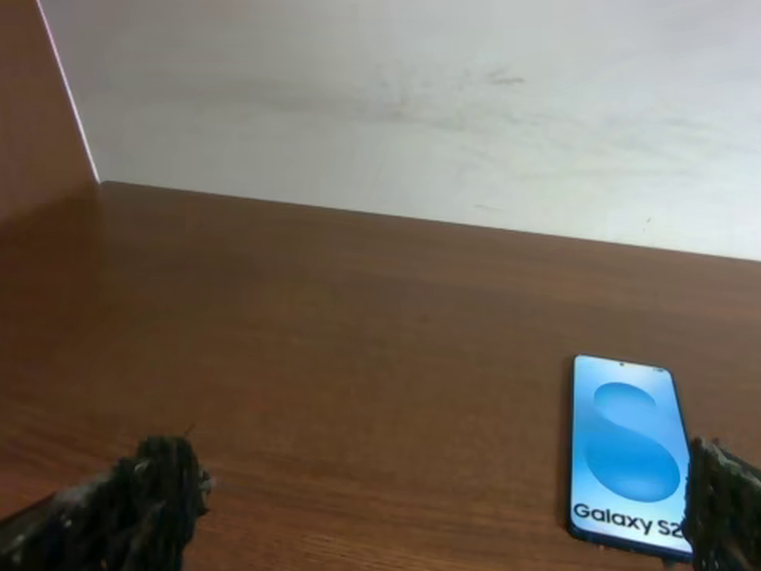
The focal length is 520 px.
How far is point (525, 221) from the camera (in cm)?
62.1
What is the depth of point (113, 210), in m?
0.60
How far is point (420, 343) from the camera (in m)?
0.42
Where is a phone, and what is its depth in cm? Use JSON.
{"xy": [630, 438], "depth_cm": 33.2}
